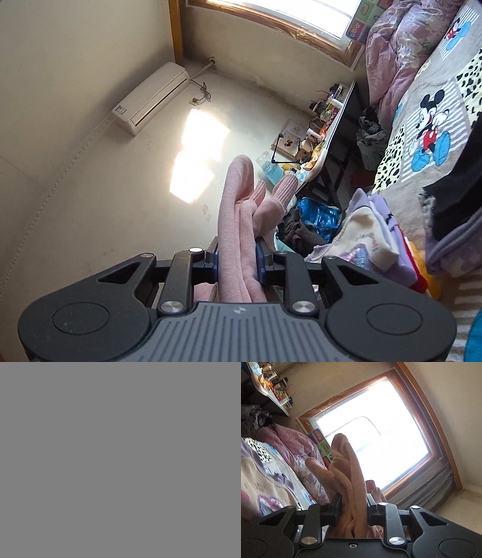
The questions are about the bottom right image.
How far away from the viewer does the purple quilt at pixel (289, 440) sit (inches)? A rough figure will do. 55
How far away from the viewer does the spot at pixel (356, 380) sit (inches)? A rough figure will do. 72
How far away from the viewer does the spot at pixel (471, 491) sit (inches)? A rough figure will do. 80
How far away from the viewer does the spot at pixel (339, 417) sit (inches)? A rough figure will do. 74
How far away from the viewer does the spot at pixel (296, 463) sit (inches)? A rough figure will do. 52
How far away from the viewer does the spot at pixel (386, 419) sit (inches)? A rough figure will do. 81
